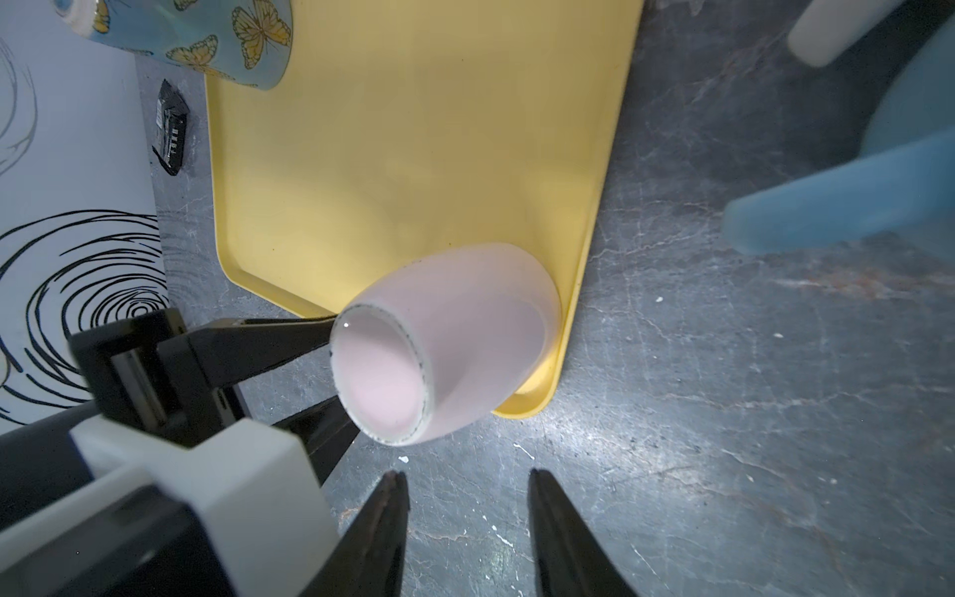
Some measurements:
If a robot used the butterfly mug near (x=224, y=38)'s position as its estimate of where the white mug near (x=449, y=332) is, which way would that estimate be off in the image, left or right?
left
If this were one lens of a stereo pair, which would show the larger disparity between left and right images: the white mug near (x=449, y=332) or the butterfly mug near (x=224, y=38)?
the white mug
Quick one: tapping the butterfly mug near (x=224, y=38) to move it nearer the white mug near (x=449, y=332). left or right side, as seen in the image?
left
If a depth cutoff kept only the closer of the white mug near (x=449, y=332) and the butterfly mug near (x=224, y=38), would the white mug near (x=449, y=332) be kept?
yes
